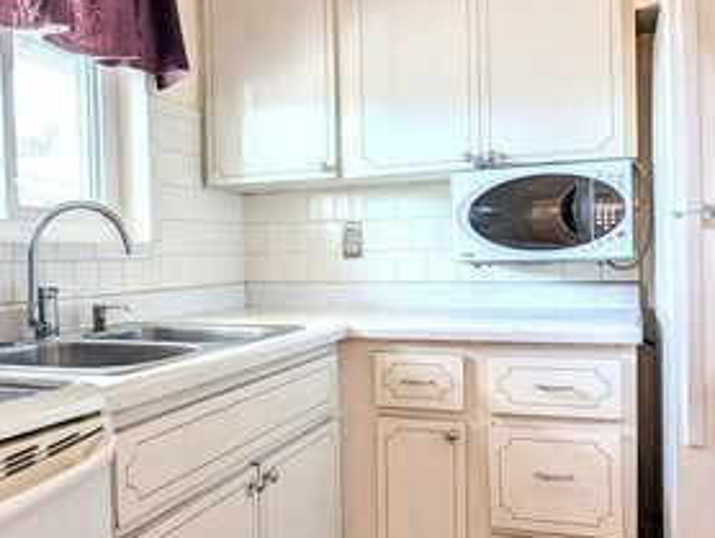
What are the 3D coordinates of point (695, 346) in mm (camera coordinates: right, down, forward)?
(668, 157, 1573)

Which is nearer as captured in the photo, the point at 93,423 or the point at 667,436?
the point at 93,423

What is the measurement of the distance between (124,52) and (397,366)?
1.16 meters

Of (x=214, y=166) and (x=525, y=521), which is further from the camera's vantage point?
(x=214, y=166)

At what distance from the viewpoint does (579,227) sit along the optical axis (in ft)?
7.36

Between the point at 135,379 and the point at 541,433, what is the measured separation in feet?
3.93

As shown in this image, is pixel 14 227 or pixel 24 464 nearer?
pixel 24 464

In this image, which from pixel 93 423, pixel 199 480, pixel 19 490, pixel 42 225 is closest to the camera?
pixel 19 490

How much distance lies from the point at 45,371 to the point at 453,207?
150cm

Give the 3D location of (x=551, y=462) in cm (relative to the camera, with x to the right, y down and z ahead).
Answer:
(49, 51, 200)

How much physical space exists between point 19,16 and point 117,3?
0.37 meters

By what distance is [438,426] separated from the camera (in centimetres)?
208

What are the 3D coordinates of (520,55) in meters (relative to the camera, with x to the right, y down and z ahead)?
(0.47, -0.63, 2.30)

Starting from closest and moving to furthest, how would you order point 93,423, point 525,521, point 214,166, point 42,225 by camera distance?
1. point 93,423
2. point 42,225
3. point 525,521
4. point 214,166

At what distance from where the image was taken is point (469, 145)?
2352 mm

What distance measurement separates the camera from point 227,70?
2.57 m

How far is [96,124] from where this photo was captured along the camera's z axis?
2245mm

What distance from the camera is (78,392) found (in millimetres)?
1052

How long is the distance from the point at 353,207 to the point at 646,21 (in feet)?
3.53

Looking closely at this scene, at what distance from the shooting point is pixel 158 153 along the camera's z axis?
2364 millimetres

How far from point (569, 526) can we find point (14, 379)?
4.82 feet

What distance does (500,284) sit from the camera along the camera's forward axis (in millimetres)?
2539

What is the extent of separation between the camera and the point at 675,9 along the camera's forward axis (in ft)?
5.12
